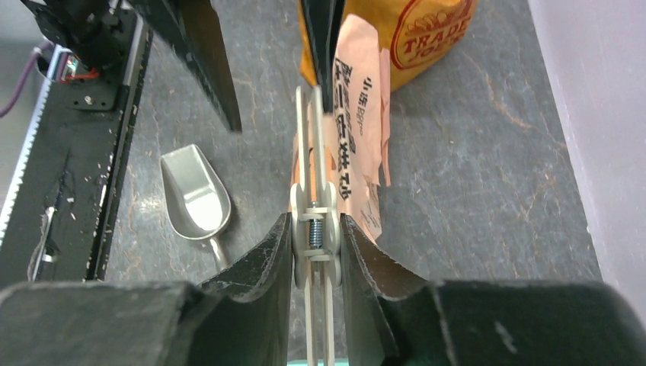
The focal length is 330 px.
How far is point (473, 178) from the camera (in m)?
0.516
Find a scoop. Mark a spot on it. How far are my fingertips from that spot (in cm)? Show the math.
Where the fingertips would meet: pixel (317, 222), depth ≈ 14.9 cm
Scoop: pixel (198, 202), depth ≈ 46.9 cm
Ahead = object depth - fingertip depth = 46.9 - 14.9 = 32.0 cm
Right of the fingertips ≈ -17.4 cm
Down from the fingertips ≈ 0.9 cm
Total distance = √(ahead² + right² + down²) = √(32.0² + (-17.4)² + 0.9²) = 36.4 cm
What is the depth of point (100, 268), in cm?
43.7
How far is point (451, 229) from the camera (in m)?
0.487
